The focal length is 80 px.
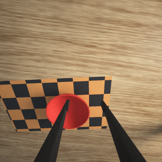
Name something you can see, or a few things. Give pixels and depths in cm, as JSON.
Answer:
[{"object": "bowl", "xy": [74, 113], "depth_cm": 30.2}]

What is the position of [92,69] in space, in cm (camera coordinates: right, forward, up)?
(3.5, 24.9, 3.5)

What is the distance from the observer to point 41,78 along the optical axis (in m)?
0.256

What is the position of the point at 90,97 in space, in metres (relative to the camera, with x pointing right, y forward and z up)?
(0.032, 0.286, -0.061)

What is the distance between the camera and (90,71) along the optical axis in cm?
25.1

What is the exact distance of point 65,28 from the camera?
0.681 ft

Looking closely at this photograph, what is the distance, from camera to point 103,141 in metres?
0.374

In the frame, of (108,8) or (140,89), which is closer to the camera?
(108,8)

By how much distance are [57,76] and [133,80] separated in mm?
250

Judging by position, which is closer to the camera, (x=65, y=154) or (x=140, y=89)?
(x=140, y=89)

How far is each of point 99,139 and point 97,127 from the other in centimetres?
8.0

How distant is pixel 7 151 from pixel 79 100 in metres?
0.472

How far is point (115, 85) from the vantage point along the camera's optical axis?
0.270 metres

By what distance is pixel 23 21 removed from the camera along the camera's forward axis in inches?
7.92

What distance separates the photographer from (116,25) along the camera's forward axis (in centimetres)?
20.8

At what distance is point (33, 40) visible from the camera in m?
0.217

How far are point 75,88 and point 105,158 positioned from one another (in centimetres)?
44.5

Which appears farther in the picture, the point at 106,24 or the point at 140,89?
the point at 140,89
